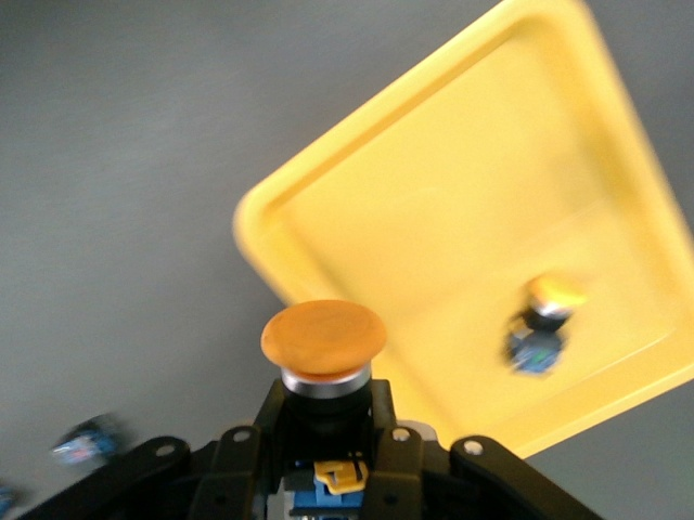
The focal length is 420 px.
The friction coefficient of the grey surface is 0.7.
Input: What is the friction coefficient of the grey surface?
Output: The friction coefficient of the grey surface is 0.7.
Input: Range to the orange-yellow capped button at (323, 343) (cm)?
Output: Approximately 12.8 cm.
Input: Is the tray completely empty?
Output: No, there is a button with a yellow cap in it.
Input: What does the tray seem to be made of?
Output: Smooth molded plastic
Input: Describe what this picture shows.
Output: A black gripper holds an orange-capped push button above a grey surface, near a yellow tray with a similar button in it and small blurry blue-and-black parts off to the left.
